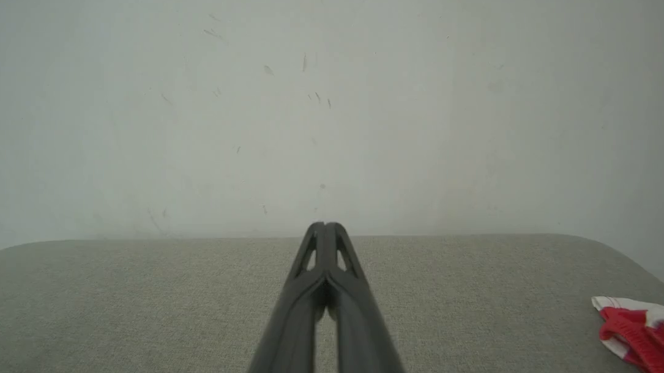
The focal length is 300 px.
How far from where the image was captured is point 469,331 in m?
0.278

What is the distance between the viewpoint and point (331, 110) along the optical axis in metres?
0.508

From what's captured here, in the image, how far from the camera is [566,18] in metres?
0.418

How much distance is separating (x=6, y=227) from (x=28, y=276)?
499mm

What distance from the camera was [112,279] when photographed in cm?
38.8

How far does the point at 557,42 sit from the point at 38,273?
82.3 centimetres

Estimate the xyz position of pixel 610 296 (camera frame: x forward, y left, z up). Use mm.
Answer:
(310, -295, -116)

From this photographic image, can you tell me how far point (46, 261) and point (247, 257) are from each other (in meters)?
0.328

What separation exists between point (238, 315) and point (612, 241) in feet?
2.146

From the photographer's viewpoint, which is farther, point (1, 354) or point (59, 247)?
point (59, 247)

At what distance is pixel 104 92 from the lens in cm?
53.8

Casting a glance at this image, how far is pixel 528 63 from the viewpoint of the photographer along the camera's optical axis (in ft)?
1.466

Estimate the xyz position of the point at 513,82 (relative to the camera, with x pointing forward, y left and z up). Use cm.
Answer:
(45.9, -27.4, 15.8)

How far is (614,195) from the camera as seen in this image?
1.663 feet

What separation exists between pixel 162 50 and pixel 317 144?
302mm

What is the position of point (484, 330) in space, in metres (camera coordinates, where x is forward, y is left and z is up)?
(0.279, -0.142, -0.135)

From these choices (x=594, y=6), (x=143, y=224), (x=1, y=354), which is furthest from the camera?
(x=143, y=224)

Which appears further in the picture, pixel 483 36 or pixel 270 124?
pixel 270 124

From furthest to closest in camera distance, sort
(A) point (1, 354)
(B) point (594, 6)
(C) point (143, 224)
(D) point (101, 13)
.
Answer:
(C) point (143, 224), (D) point (101, 13), (B) point (594, 6), (A) point (1, 354)

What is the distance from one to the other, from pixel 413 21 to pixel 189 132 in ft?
1.386

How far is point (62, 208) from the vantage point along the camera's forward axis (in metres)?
0.671

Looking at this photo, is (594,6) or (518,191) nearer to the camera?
(594,6)

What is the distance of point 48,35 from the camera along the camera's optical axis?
1.660 ft
